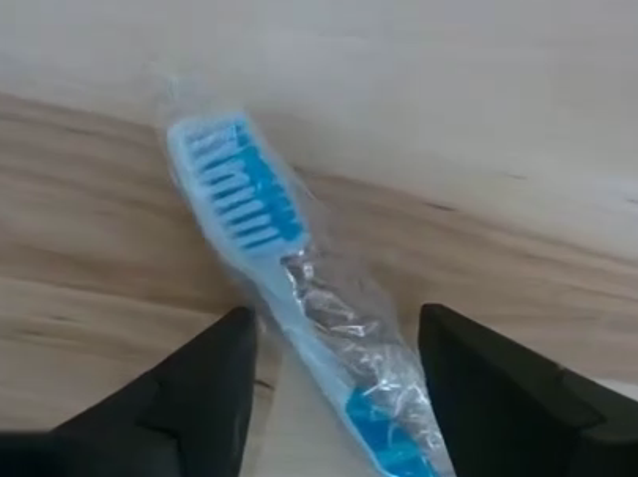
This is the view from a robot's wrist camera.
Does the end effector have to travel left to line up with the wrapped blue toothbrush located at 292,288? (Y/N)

Y

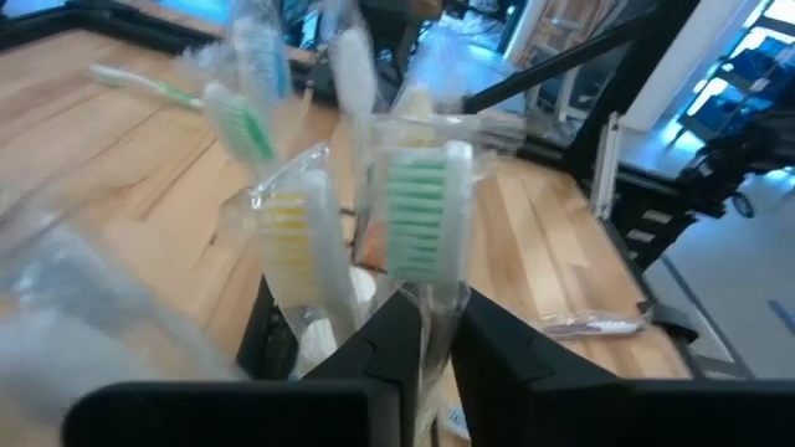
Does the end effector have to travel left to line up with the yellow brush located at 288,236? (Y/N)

Y

